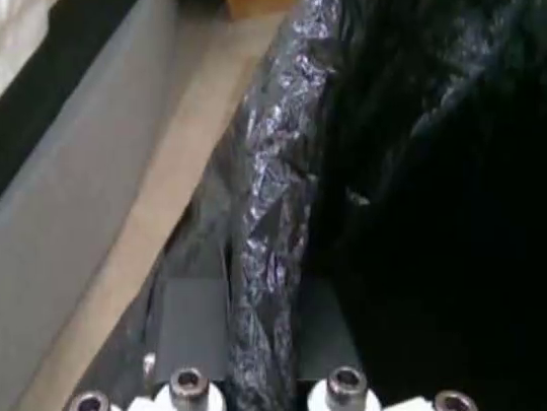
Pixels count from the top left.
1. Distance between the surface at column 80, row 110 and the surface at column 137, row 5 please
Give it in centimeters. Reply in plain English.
Approximately 32.0 cm.
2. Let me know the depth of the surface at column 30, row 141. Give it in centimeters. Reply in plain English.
66.0 cm, roughly.
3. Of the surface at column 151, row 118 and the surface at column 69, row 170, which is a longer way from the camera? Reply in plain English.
The surface at column 151, row 118 lies farther out.
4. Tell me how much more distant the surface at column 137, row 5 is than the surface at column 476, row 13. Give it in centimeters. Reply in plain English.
Estimated 85.5 cm.
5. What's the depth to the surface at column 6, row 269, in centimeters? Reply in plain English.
That's 59.7 cm.
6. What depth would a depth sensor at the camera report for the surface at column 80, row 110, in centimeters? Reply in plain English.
76.4 cm, roughly.
